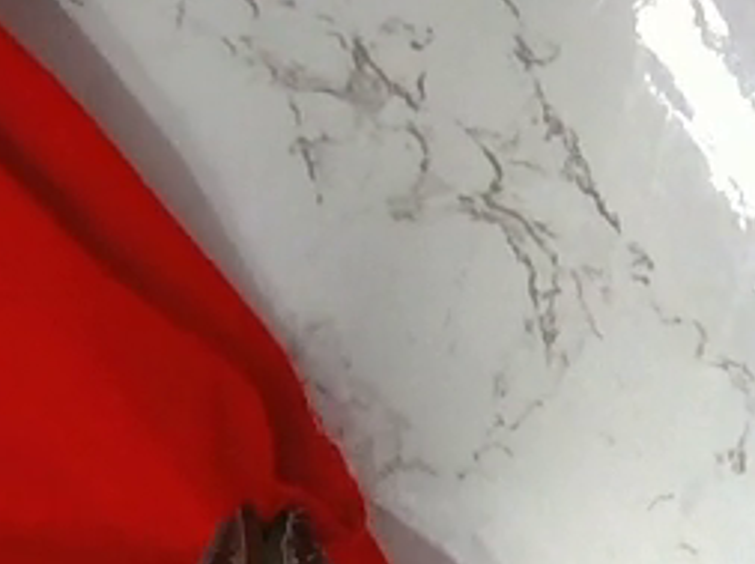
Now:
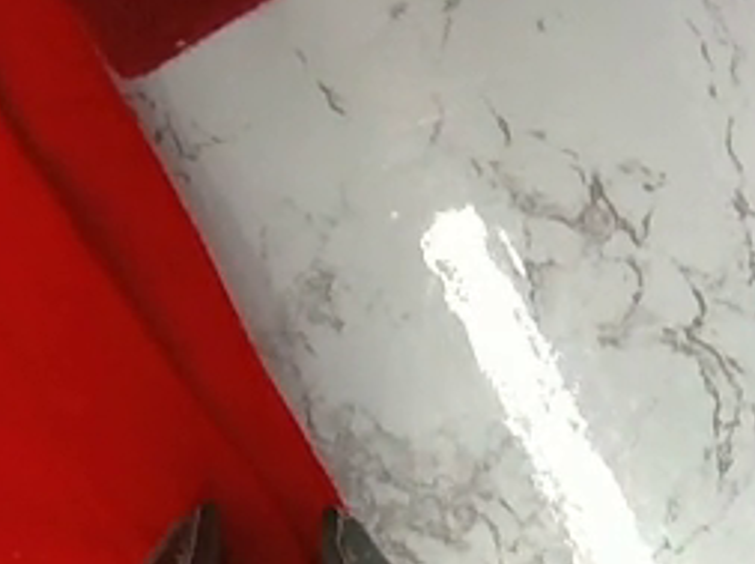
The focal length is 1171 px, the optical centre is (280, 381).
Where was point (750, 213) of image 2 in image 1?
[536, 61]
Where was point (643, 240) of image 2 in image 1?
[420, 103]
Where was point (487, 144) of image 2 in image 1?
[236, 20]
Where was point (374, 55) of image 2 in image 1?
out of view
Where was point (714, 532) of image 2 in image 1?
[549, 407]
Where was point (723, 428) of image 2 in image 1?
[542, 297]
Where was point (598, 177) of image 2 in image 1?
[359, 41]
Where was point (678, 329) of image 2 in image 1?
[476, 196]
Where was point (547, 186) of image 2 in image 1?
[307, 57]
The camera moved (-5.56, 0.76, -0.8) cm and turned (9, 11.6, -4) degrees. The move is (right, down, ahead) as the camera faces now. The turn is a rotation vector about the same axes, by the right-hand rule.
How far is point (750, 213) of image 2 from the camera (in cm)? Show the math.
Match in image 1: (536, 61)
Lens distortion: small
Corrected for the turn = (536, 61) rotated by (-9, -11.6, 4) degrees = (305, 267)
Disparity in x = 305 - 750 = -445 px
Pixels from centre = 305 - 280 = 25 px
Depth = (focal length * move right - pixels from centre * move ahead) / disparity = (1171 * (-5.56) - 25 * (-0.8)) / (-445) = (-6510.76 - (-20)) / (-445) = -6490.76 / (-445) = 14.6 cm
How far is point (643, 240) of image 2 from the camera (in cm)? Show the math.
Match in image 1: (420, 103)
Lens distortion: small
Corrected for the turn = (420, 103) rotated by (-9, -11.6, 4) degrees = (193, 295)
Disparity in x = 193 - 643 = -450 px
Pixels from centre = 193 - 280 = -87 px
Depth = (focal length * move right - pixels from centre * move ahead) / disparity = (1171 * (-5.56) - (-87) * (-0.8)) / (-450) = (-6510.76 - 69.6) / (-450) = -6580.36 / (-450) = 14.6 cm
